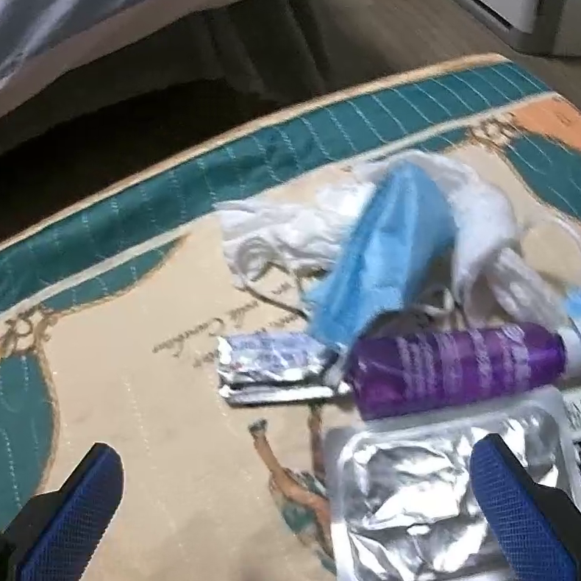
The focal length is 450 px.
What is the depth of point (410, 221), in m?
0.183
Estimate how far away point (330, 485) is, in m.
0.152
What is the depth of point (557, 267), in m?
0.213
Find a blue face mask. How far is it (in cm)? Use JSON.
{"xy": [406, 228], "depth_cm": 18.3}
